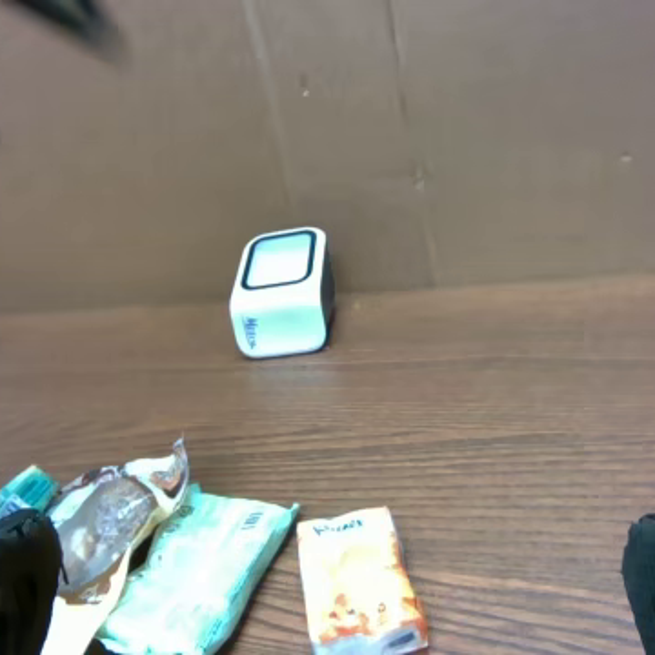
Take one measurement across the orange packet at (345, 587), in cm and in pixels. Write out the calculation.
Actual size ≈ 5.0 cm
Opposite edges: (304, 594), (408, 577)
Size in the image = √((408 - 304)² + (594 - 577)²) = 105 px
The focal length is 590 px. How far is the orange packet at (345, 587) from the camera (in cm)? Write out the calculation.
Depth = focal length · actual size / size in the image = 590 · 5.0 / 105 = 28.1 cm
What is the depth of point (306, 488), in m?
0.387
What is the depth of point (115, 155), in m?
0.705
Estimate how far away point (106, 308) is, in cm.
80.6
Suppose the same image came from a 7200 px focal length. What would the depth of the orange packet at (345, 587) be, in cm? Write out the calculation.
Depth = focal length · actual size / size in the image = 7200 · 5.0 / 105 = 342.9 cm
